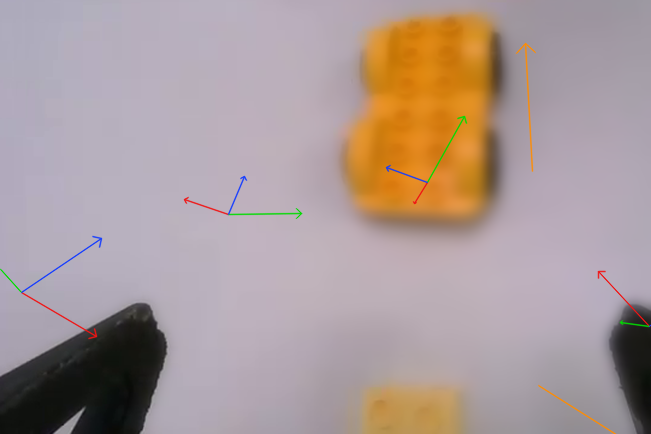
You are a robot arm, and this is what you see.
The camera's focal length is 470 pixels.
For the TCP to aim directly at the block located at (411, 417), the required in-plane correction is 0.3 inches to the right and 2.7 inches down.
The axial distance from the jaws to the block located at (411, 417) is 1.2 inches.
